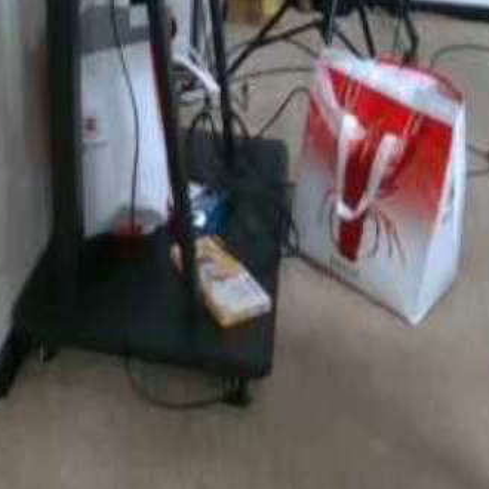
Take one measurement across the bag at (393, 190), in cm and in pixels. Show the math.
Actual span: about 30.7 cm
Edge pixels: (298, 175), (462, 202)
Apparent span = sqrt((462 - 298)^2 + (202 - 175)^2) = 166 px
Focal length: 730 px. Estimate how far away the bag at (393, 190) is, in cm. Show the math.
Depth = focal length * actual span / apparent span = 730 * 30.7 / 166 = 135.0 cm
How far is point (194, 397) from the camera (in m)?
1.17
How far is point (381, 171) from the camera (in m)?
1.34
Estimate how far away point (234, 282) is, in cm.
122.7
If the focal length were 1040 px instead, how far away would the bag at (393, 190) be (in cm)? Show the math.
Depth = focal length * actual span / apparent span = 1040 * 30.7 / 166 = 192.3 cm
